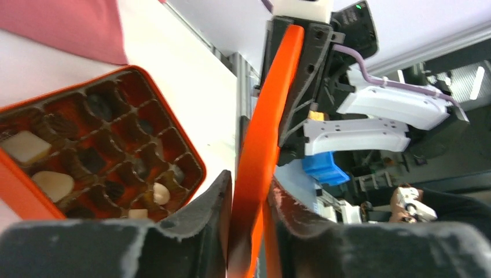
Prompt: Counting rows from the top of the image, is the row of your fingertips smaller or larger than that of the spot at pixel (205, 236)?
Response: Smaller

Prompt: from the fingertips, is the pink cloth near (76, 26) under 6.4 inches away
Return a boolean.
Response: False

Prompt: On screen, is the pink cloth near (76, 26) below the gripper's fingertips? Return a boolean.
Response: False

